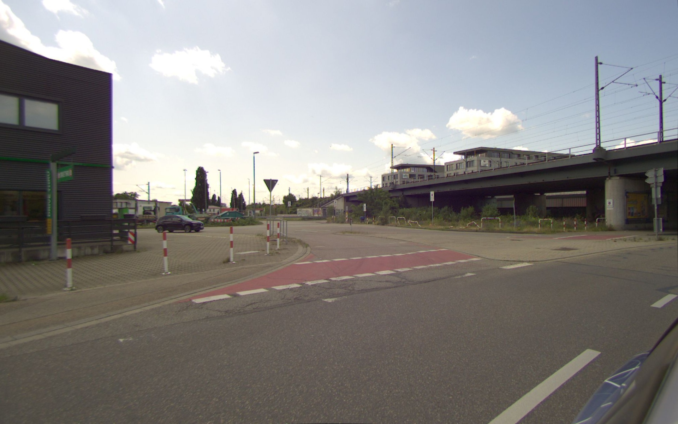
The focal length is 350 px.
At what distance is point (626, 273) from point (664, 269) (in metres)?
1.58

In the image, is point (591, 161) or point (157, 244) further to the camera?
point (591, 161)

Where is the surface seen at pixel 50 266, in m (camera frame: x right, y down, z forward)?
(-8.31, 1.64, 10.27)

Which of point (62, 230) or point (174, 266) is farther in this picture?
point (62, 230)

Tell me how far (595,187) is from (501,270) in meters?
57.4

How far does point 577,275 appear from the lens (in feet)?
26.5

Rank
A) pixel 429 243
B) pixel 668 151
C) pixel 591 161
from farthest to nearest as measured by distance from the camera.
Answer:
1. pixel 591 161
2. pixel 668 151
3. pixel 429 243

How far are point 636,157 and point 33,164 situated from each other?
138 ft

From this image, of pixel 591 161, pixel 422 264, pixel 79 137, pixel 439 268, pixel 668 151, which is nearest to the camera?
pixel 439 268

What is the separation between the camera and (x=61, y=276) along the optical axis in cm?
876

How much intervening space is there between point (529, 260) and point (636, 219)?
3045 cm

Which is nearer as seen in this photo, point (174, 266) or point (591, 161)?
point (174, 266)

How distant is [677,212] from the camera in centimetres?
3512

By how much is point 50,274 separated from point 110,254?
130 inches

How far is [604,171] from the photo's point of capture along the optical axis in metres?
33.7

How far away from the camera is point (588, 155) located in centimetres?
3293

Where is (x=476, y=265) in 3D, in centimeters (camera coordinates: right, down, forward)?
(384, 150, 944)

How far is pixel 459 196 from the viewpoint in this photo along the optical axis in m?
78.8

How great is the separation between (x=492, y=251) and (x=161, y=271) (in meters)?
11.3

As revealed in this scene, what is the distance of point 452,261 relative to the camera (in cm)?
1036

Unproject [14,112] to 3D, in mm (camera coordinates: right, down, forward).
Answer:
(-12008, -3442, 13163)

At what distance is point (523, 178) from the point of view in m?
43.1

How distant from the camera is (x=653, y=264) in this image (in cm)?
1001
